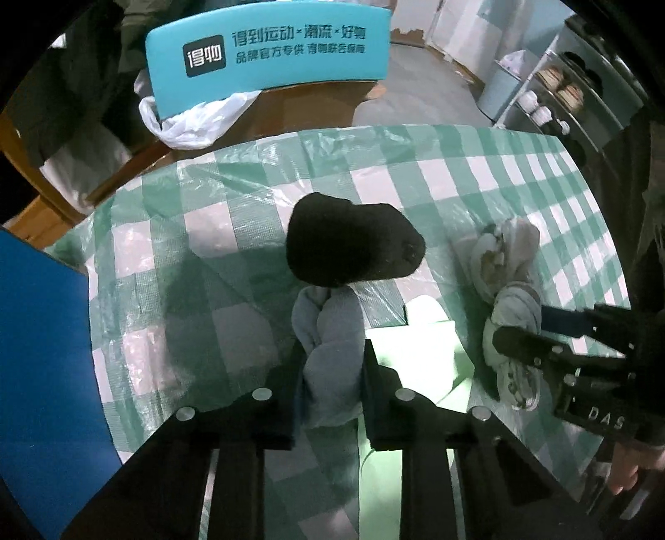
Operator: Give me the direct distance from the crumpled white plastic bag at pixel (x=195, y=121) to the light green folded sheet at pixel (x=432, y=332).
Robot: approx. 34.7 cm
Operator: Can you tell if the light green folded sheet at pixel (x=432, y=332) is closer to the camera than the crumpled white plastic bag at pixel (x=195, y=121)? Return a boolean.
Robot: true
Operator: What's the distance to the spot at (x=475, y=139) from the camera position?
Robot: approx. 19.3 cm
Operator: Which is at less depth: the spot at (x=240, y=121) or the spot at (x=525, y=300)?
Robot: the spot at (x=525, y=300)
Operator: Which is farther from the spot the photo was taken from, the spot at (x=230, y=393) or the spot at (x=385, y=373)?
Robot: the spot at (x=230, y=393)
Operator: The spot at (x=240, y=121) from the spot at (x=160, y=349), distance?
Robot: approx. 33.5 cm
